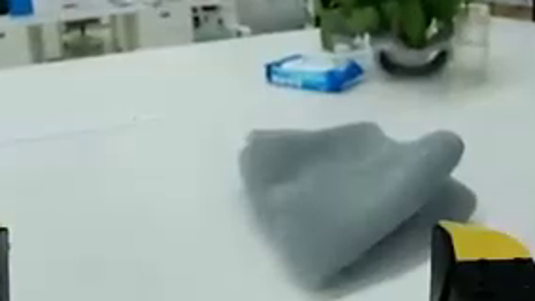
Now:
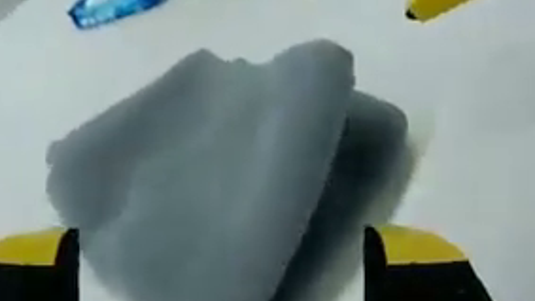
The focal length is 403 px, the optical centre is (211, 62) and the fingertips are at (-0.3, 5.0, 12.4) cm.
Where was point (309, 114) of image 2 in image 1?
[424, 172]
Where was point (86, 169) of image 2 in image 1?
[276, 152]
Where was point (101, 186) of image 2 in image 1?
[283, 165]
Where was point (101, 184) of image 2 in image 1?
[283, 164]
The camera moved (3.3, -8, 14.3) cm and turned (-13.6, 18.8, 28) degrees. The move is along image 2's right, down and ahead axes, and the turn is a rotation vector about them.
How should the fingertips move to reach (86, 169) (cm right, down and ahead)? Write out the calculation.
In image 1: (276, 152)
Lens distortion: small
Corrected for the turn = (276, 152) rotated by (13.6, -18.8, -28) degrees = (158, 49)
Disparity in y = 49 - 169 = -120 px
Pixels from centre = 49 - 62 = -13 px
Depth = (focal length * move down - pixels from centre * move ahead) / disparity = (403 * (-8) - (-13) * 14.3) / (-120) = (-3224 - (-185.9)) / (-120) = -3038.1 / (-120) = 25.3 cm
Right of the camera: about -8.4 cm
Down from the camera: about 7.1 cm
From the fingertips = (right, down, depth) - fingertips = (-8.4, 7.1, 25.3) - (-0.3, 5.0, 12.4) = (-8.1, 2.1, 12.9) cm
Between the fingers? no
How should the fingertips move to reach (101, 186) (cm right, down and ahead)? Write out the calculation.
In image 1: (283, 165)
Lens distortion: small
Corrected for the turn = (283, 165) rotated by (13.6, -18.8, -28) degrees = (170, 57)
Disparity in y = 57 - 186 = -129 px
Pixels from centre = 57 - 62 = -5 px
Depth = (focal length * move down - pixels from centre * move ahead) / disparity = (403 * (-8) - (-5) * 14.3) / (-129) = (-3224 - (-71.5)) / (-129) = -3152.5 / (-129) = 24.4 cm
Right of the camera: about -7.1 cm
Down from the camera: about 8.0 cm
From the fingertips = (right, down, depth) - fingertips = (-7.1, 8.0, 24.4) - (-0.3, 5.0, 12.4) = (-6.8, 3.0, 12.0) cm
Between the fingers? no
